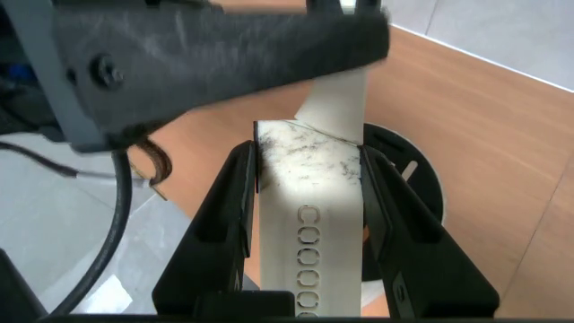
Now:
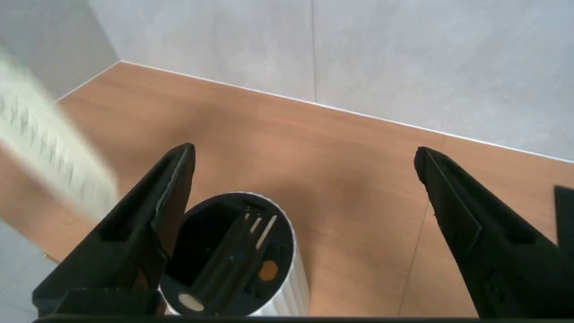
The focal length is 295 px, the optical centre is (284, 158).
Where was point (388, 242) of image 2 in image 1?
[497, 216]
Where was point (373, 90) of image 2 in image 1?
[513, 27]
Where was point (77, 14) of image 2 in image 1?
out of view
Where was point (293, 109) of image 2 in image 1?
[394, 40]
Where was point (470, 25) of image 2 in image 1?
out of view
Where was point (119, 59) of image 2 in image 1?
out of view
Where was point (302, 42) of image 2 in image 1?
out of view
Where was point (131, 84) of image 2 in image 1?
out of view
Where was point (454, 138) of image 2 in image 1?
out of view
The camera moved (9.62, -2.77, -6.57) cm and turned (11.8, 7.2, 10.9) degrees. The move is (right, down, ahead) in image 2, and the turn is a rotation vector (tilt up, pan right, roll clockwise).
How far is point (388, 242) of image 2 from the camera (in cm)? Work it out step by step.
Match in image 1: (497, 216)
Lens distortion: small
With the camera's turn undone = (497, 216) rotated by (-11.8, -7.2, -10.9) degrees = (466, 237)
Disparity in x = 466 − 388 = 78 px
Pixels from centre = 466 − 284 = 182 px
Depth = (focal length × move right − pixels from centre × move ahead) ÷ disparity = (295 × 9.62 − 182 × (-6.57)) ÷ 78 = (2837.9 − (-1195.74)) ÷ 78 = 4033.64 ÷ 78 = 51.7 cm
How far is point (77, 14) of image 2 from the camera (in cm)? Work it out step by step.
Match in image 1: out of view, so can't triangulate
Depth by eye ≈ 94.2 cm
